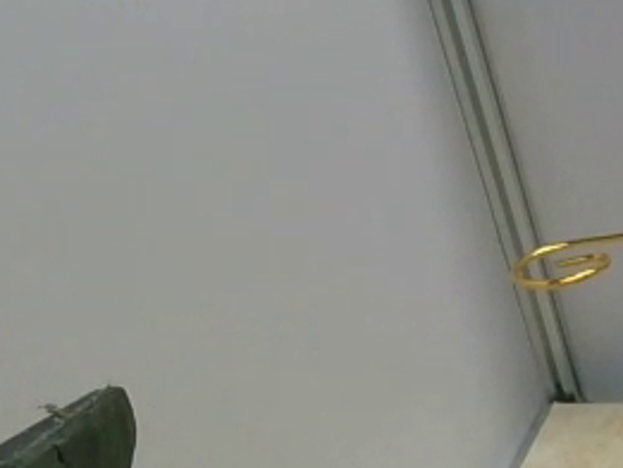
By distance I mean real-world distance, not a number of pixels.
The estimated distance from pixel (285,251) to pixel (514,340) is 34.2cm.
Measured from the camera, pixel (239,297) is 58.3cm away.
Comparing pixel (514,385) and pixel (285,251), the more distant object is pixel (514,385).
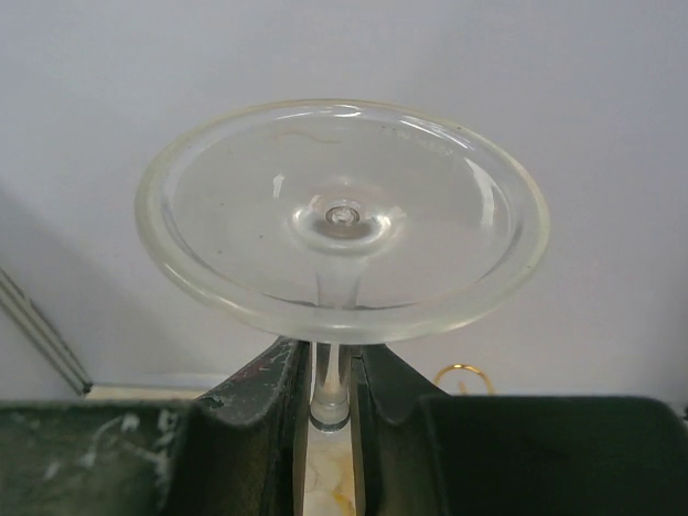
The estimated distance from pixel (685,106) to pixel (414,382) is 52.2cm.
Measured from the camera, pixel (116,271) is 76.3cm away.
Comparing pixel (32,280) and pixel (685,106), the more distant object is pixel (32,280).
